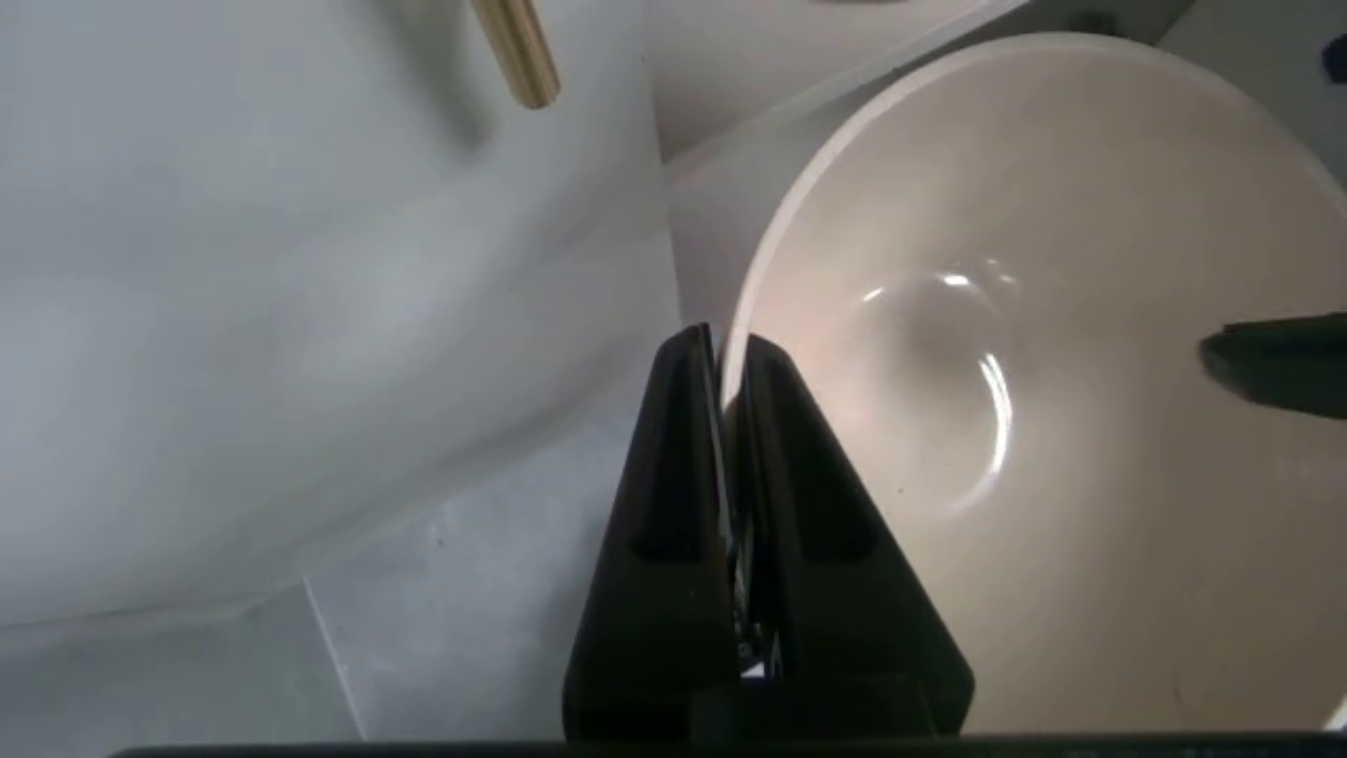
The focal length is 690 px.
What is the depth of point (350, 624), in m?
0.65
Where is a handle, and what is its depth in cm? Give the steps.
Pixel: (520, 38)
Opposite edges: (496, 59), (544, 37)
Size in the image = √((544 − 496)² + (59 − 37)²) = 53 px
Physical size ≈ 1.1 cm
Distance = focal length × physical size / size in the image = 690 × 1.1 / 53 = 14.3 cm
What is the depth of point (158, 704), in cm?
44.6
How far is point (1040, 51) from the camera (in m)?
0.12
